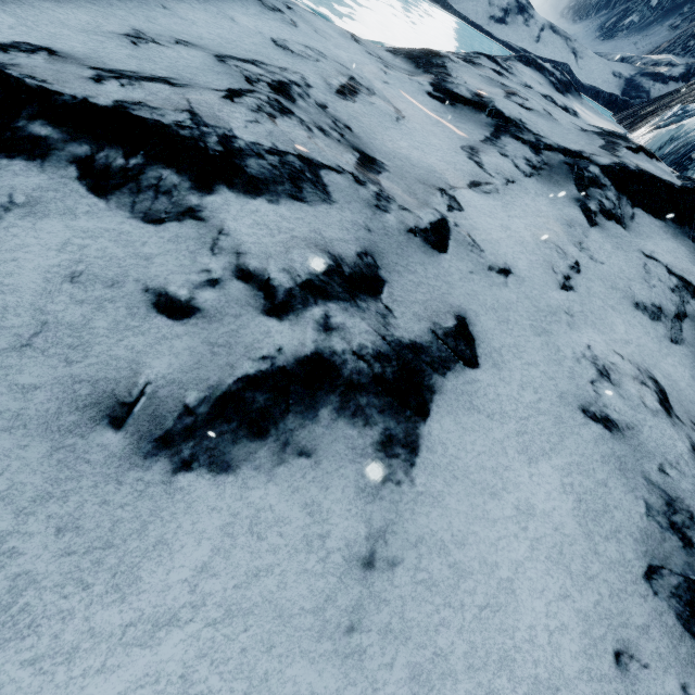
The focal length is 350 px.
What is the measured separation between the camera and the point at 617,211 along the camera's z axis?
665 cm

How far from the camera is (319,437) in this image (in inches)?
84.3

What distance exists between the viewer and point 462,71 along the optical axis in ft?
29.8

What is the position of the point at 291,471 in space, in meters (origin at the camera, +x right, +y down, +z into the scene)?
(-0.32, 0.71, 1.98)

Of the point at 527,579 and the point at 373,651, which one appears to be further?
the point at 527,579

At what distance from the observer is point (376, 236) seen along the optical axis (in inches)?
132

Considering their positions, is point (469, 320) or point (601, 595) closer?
point (601, 595)

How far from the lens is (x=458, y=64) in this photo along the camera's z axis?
9414 millimetres

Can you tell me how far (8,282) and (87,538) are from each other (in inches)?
54.8

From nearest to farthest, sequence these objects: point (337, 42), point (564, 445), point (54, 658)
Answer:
point (54, 658) < point (564, 445) < point (337, 42)

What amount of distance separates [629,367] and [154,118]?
17.4ft

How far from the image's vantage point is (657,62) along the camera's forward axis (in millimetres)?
33188

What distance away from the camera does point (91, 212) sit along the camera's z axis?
2.23 metres

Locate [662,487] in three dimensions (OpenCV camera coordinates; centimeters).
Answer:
(273, 121, 301)

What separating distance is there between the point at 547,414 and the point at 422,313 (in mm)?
1467

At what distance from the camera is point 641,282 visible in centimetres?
554

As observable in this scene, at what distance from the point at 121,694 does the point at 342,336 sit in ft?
6.61

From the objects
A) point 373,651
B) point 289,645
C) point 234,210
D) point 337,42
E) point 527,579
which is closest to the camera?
point 289,645

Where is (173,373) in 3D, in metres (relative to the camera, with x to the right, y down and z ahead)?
(-0.97, 0.14, 1.94)

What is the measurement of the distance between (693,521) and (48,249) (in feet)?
16.6

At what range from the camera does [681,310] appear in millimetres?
5512

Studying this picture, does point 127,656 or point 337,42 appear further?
point 337,42

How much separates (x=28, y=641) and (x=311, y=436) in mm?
1385
